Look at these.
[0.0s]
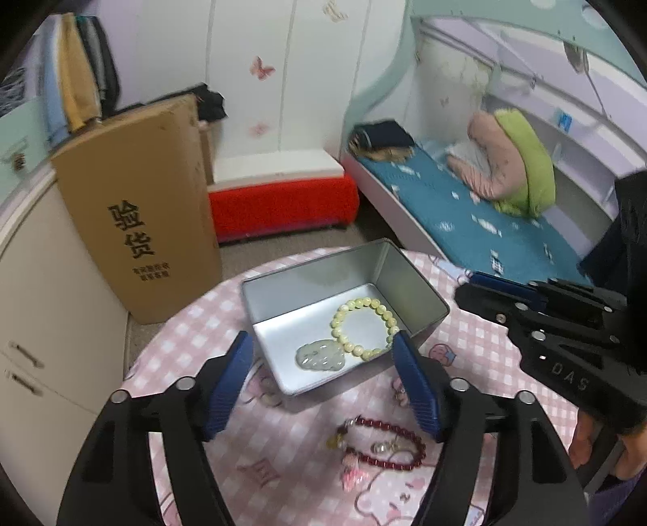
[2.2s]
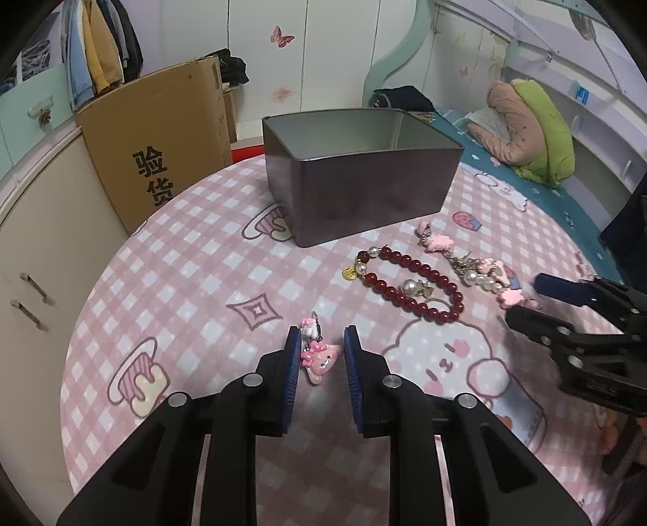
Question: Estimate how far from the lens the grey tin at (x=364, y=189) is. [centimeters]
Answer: ~15.7 centimetres.

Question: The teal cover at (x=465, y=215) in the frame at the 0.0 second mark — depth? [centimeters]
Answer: ~100.1 centimetres.

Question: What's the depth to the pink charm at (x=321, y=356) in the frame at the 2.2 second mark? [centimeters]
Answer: ~12.5 centimetres.

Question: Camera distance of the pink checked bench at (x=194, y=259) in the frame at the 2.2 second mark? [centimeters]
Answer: ~16.8 centimetres.

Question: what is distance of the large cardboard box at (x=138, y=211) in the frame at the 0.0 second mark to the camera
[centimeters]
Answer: ~57.4 centimetres.

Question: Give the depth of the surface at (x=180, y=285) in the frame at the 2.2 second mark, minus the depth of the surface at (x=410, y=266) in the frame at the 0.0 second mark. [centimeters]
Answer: -6.3 centimetres.

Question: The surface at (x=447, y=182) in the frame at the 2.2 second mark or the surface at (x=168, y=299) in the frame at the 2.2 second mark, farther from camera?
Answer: The surface at (x=447, y=182) in the frame at the 2.2 second mark.

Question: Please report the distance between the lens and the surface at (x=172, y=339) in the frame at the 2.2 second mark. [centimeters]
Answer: ~12.9 centimetres.

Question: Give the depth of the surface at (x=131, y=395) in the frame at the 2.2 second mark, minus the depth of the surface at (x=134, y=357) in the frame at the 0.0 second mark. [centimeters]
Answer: -70.0 centimetres.

